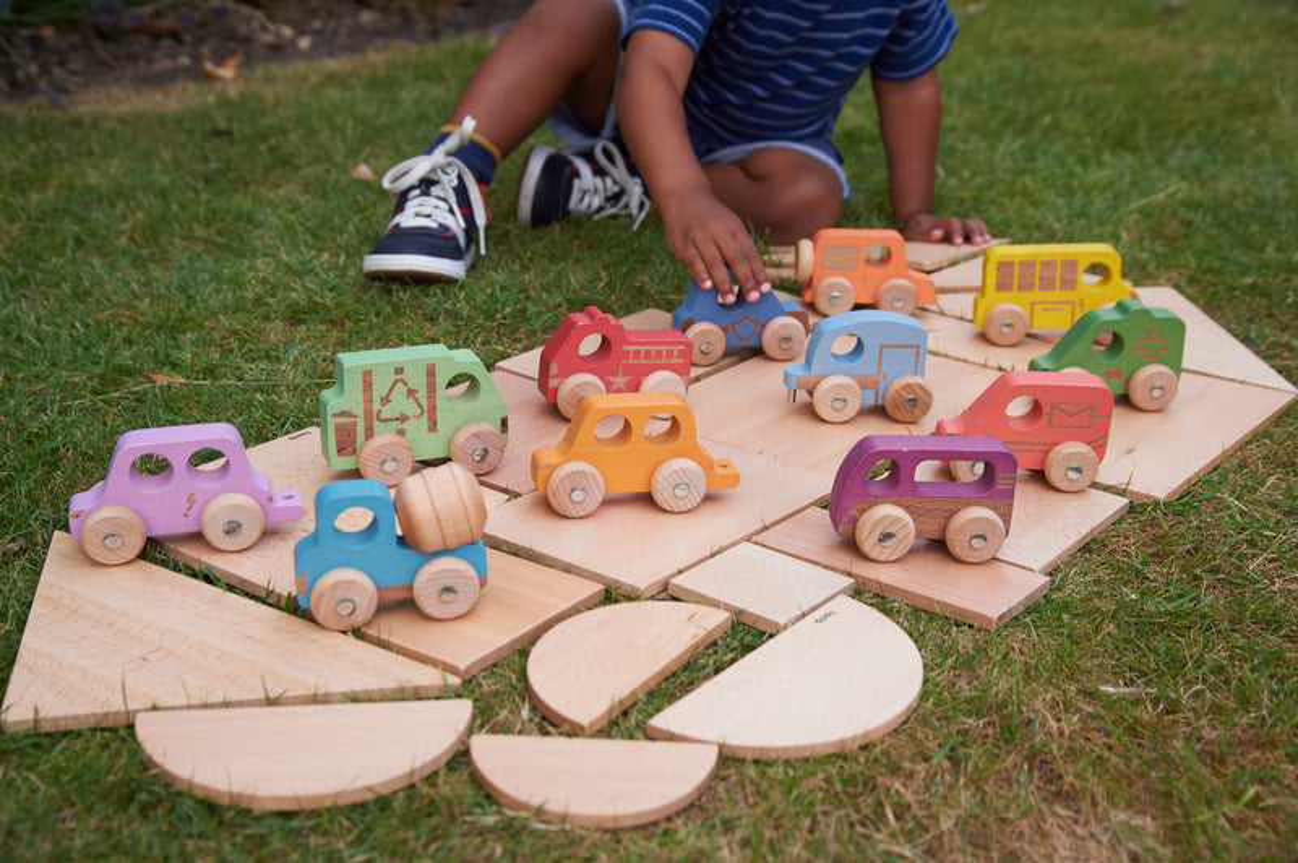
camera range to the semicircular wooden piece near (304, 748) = 85 centimeters.
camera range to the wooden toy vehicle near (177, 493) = 98 centimeters.
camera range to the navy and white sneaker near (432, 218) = 136 centimeters.
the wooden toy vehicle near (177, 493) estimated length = 13 centimeters.
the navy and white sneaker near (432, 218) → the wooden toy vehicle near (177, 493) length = 44 centimeters.
